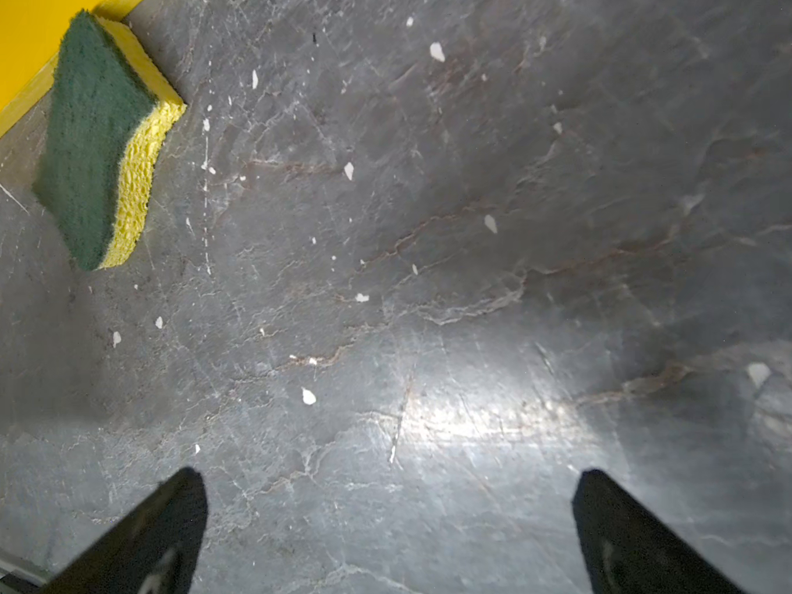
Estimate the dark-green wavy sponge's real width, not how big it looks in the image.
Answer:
about 6.5 centimetres
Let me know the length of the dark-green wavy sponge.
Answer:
about 11.6 centimetres
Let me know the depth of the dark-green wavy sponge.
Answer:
about 19.7 centimetres
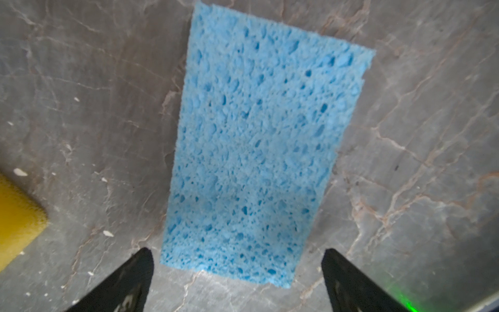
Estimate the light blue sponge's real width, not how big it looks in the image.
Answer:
about 7.5 centimetres
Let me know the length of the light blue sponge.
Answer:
about 12.0 centimetres
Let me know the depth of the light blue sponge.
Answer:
about 8.4 centimetres
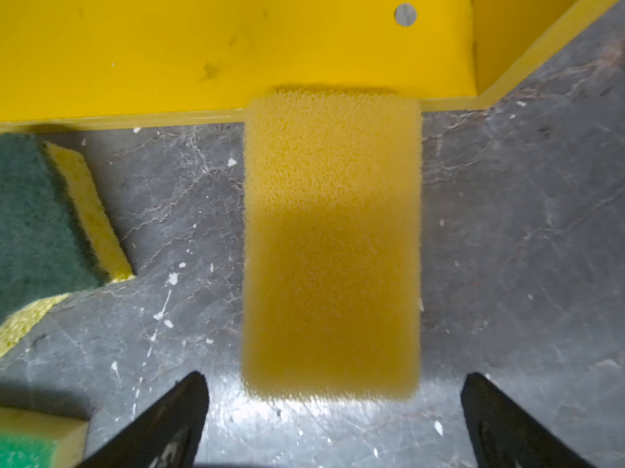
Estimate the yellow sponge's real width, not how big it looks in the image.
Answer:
about 6.9 centimetres
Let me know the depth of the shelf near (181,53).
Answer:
about 11.7 centimetres
